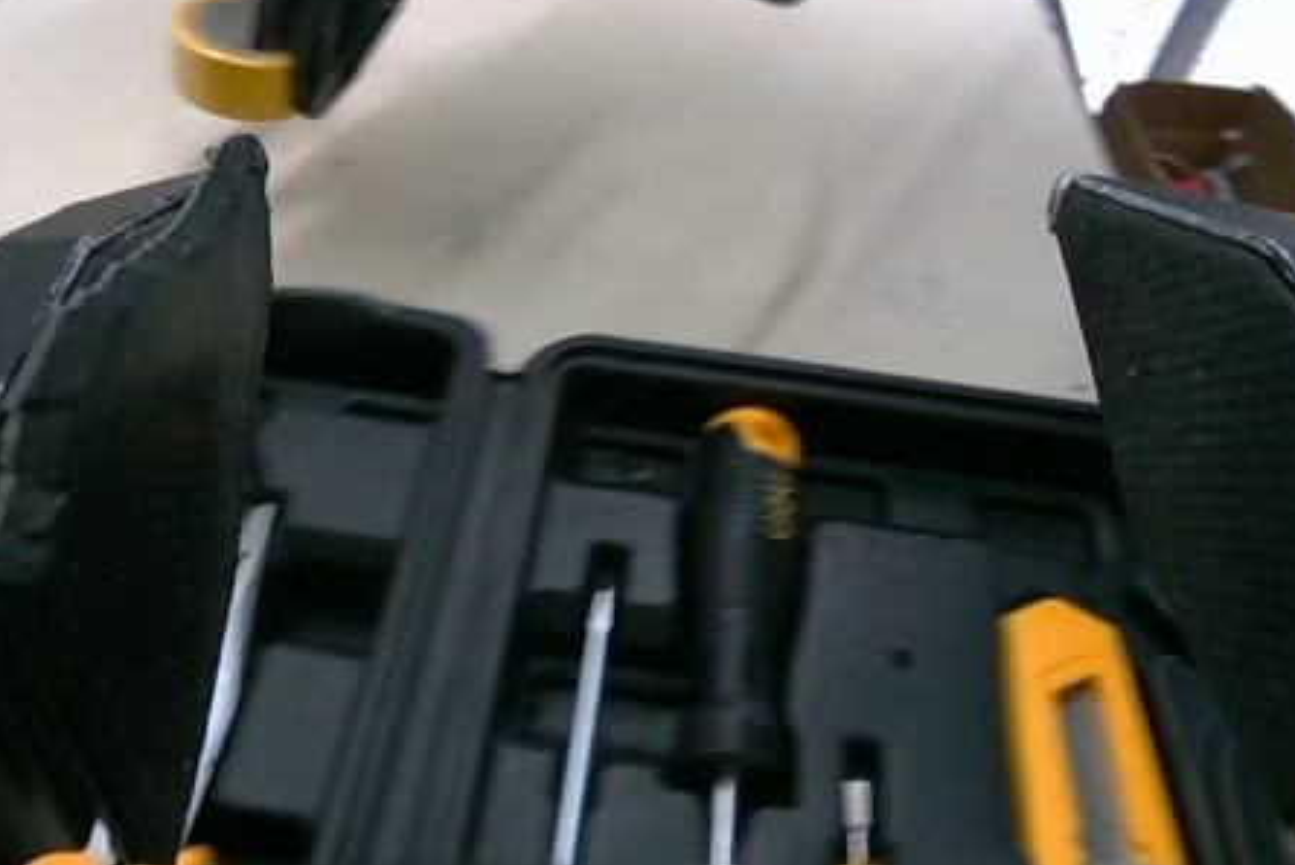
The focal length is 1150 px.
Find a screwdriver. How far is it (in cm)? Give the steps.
Position in the image: (743, 546)
Opposite edges: (688, 637), (793, 637)
Apparent span = 793 - 688 = 105 px
Real span ~ 2.2 cm
Distance = focal length * real span / apparent span = 1150 * 2.2 / 105 = 24.1 cm
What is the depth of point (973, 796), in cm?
21.1
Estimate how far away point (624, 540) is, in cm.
24.5
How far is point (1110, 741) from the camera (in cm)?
21.3
